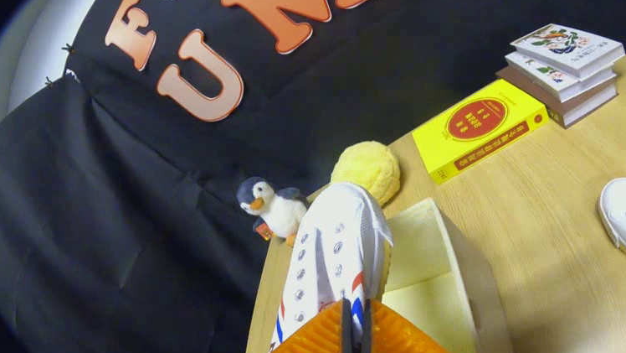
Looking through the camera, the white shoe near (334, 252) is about 170 millimetres away.
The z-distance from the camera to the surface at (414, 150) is 640 millimetres.
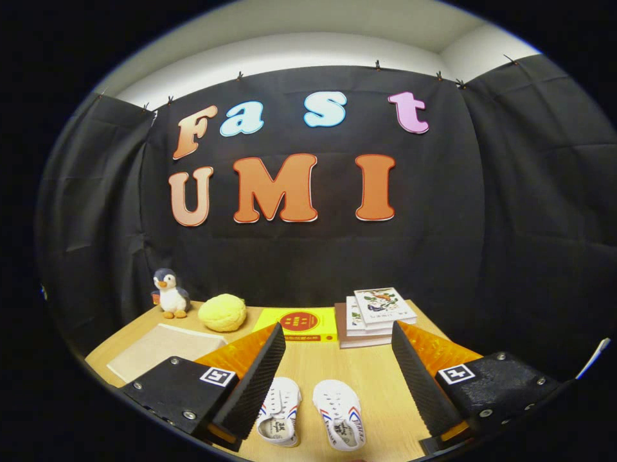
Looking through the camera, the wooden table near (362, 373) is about 376 millimetres away.
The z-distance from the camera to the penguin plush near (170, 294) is 673 millimetres.
